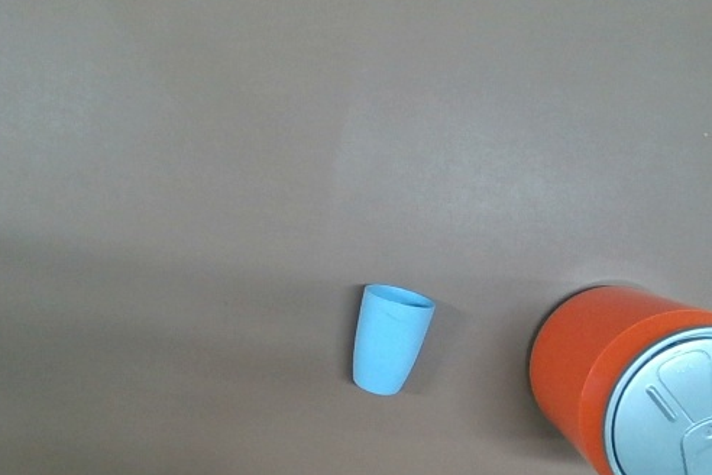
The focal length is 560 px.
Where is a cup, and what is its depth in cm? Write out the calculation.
Pixel: (395, 316)
Edge pixels: (376, 392), (402, 288)
Size in pixels = √((402 - 376)² + (392 - 288)²) = 107 px
Real size ≈ 11.9 cm
Distance from the camera = focal length × real size / size in pixels = 560 × 11.9 / 107 = 62.3 cm
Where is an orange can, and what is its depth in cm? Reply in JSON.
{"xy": [685, 407], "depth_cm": 43.9}
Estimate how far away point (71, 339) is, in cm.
64.3
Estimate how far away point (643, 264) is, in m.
0.625
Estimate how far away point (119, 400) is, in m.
0.656
